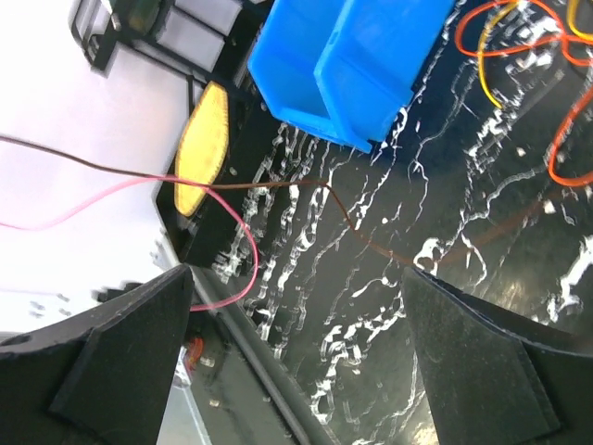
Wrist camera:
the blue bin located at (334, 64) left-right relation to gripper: right
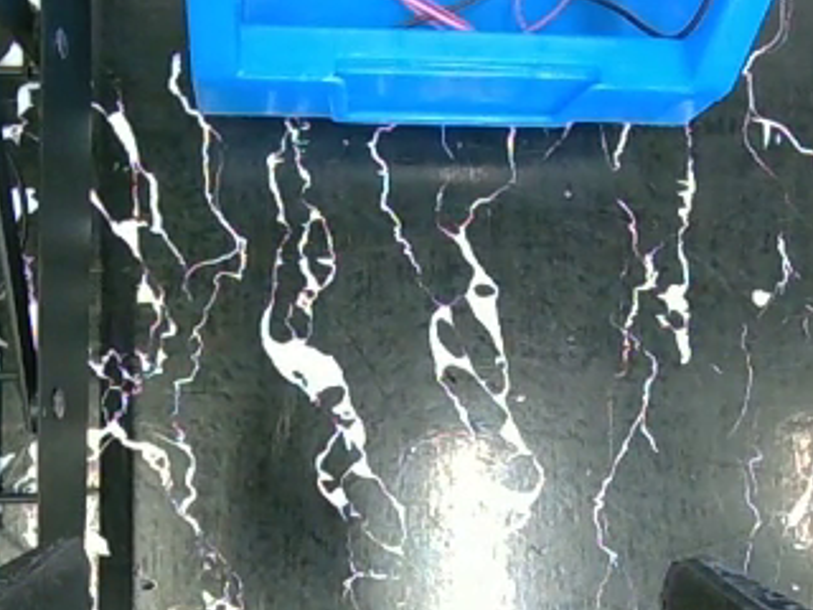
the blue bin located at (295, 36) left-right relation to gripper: left
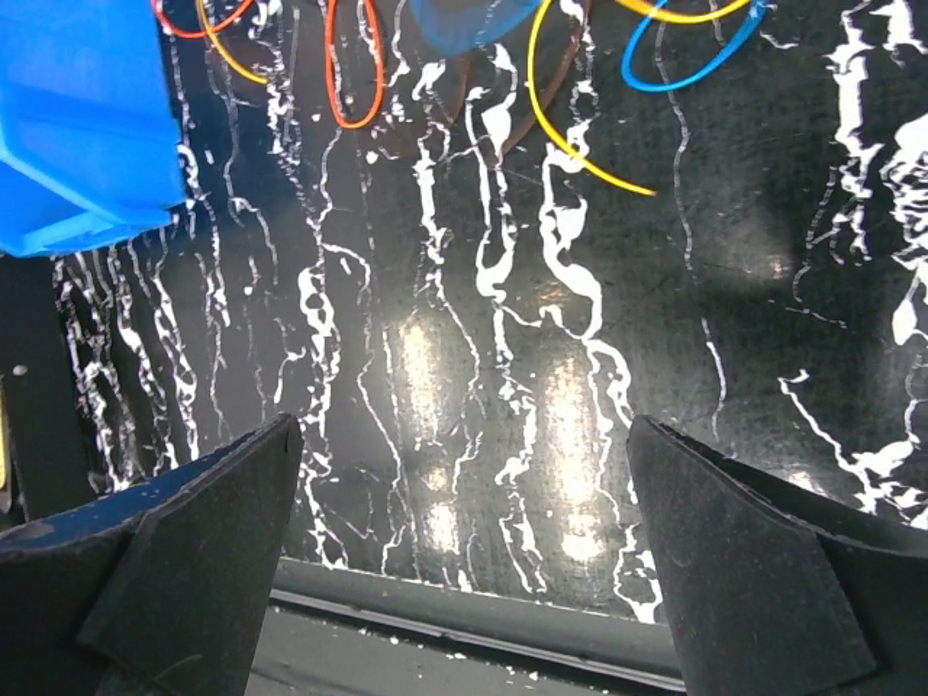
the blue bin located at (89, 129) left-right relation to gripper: left
